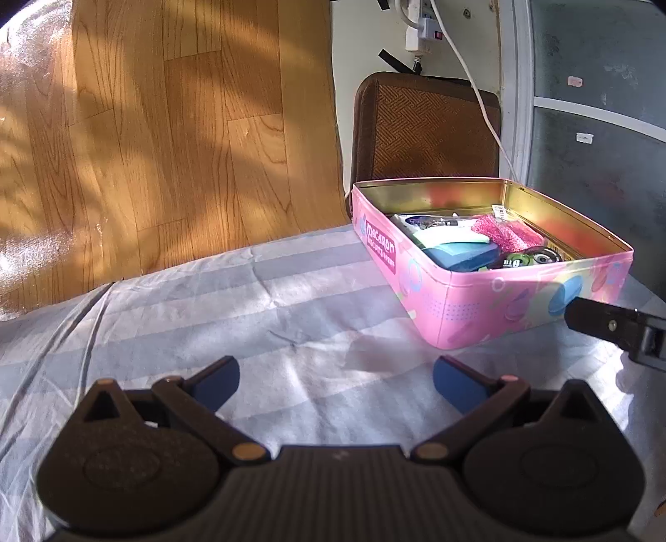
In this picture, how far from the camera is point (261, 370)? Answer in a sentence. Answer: It's roughly 9.2 inches from the lens.
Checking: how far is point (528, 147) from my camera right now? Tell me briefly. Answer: Approximately 21.5 inches.
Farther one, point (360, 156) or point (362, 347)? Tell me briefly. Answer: Farther: point (360, 156)
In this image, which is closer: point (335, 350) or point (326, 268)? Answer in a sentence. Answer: Point (335, 350) sits closer.
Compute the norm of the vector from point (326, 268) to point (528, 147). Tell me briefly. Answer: About 21.5 inches apart.
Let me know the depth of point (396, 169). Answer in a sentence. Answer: The depth is 21.2 inches.
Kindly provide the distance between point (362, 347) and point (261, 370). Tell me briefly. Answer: Roughly 3.3 inches in a straight line.
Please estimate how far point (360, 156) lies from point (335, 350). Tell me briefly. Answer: Just about 14.8 inches.
